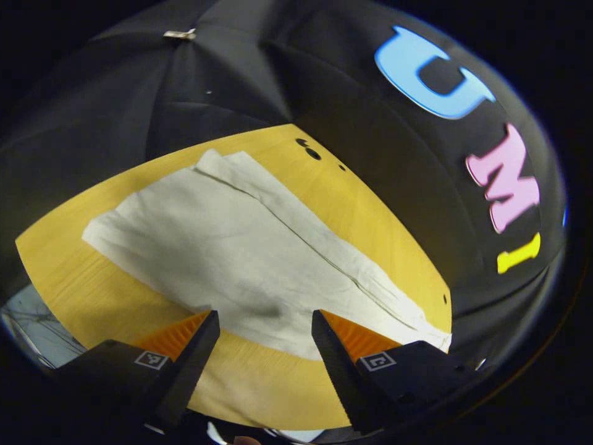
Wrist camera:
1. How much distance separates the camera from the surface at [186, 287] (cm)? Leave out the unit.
14.1
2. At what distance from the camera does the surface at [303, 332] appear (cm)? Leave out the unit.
17.6
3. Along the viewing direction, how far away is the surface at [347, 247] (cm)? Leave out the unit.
31.0
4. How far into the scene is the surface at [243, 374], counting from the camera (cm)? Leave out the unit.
11.8
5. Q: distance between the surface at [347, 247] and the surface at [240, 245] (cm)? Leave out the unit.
18.0
